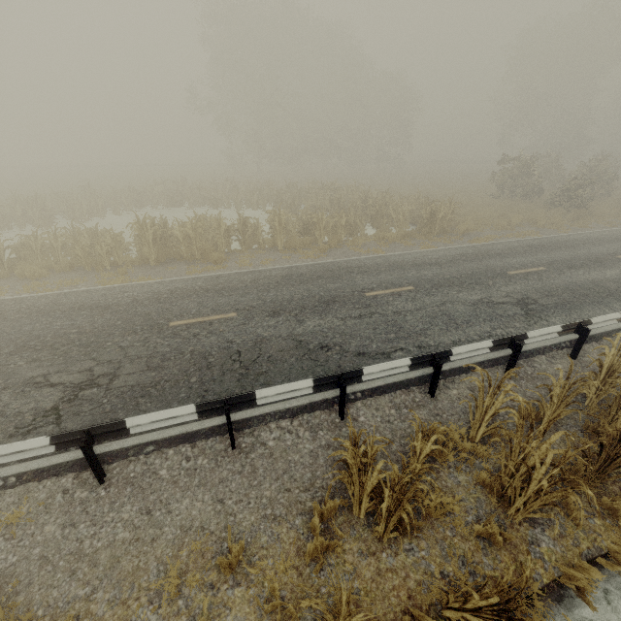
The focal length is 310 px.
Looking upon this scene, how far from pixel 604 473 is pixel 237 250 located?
1370cm

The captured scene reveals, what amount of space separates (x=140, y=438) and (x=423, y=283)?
30.2 ft

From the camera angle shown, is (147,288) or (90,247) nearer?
(147,288)

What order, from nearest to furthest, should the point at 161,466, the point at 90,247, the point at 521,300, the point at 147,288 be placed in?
the point at 161,466 → the point at 521,300 → the point at 147,288 → the point at 90,247

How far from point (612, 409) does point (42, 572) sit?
8603mm

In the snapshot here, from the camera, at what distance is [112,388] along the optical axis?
20.7ft

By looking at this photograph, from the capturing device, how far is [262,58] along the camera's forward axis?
112 feet

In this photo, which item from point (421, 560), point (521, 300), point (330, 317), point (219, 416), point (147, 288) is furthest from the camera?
point (147, 288)

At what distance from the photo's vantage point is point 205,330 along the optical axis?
8.12 metres

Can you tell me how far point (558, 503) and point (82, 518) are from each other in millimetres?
6874

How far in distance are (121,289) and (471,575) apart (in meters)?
11.4

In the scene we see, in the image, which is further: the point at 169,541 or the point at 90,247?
the point at 90,247

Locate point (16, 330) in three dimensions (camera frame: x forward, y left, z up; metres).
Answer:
(8.12, 7.68, -0.52)

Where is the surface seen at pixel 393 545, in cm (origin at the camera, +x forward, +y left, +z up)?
(409, -109, -310)

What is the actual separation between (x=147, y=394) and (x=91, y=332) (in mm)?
3219

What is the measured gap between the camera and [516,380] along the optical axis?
22.4 feet

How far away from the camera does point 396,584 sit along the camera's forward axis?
376 centimetres

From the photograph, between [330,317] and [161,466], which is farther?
[330,317]

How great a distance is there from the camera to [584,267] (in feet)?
39.5

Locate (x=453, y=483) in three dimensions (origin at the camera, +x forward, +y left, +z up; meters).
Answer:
(4.82, -2.22, -2.69)

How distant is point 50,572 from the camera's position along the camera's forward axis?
3.84m
